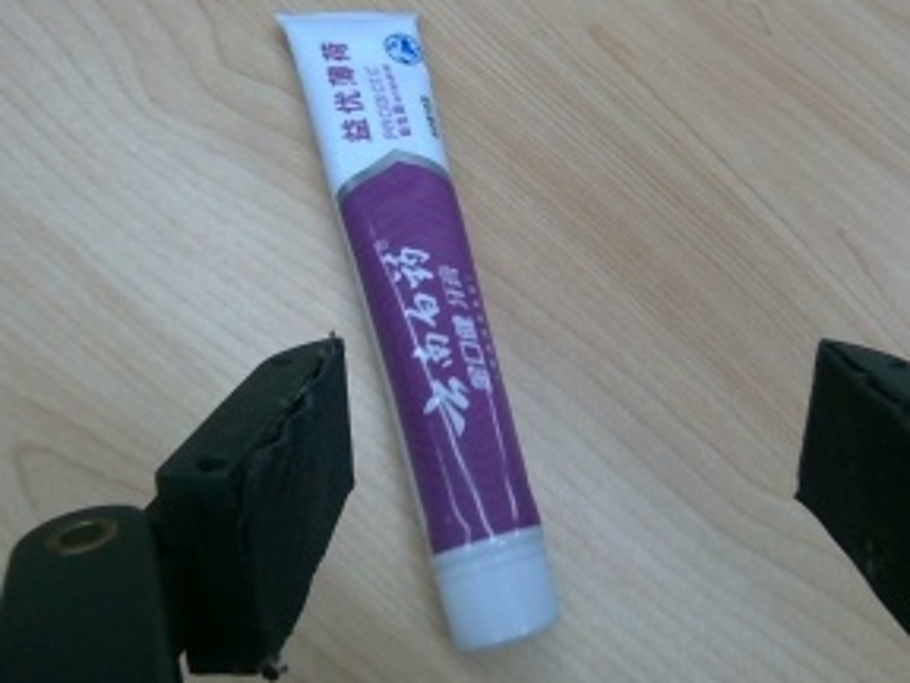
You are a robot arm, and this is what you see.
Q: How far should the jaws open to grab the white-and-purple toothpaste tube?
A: Approximately 0.029 m.
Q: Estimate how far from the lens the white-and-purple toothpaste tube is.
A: Estimated at 0.212 m.
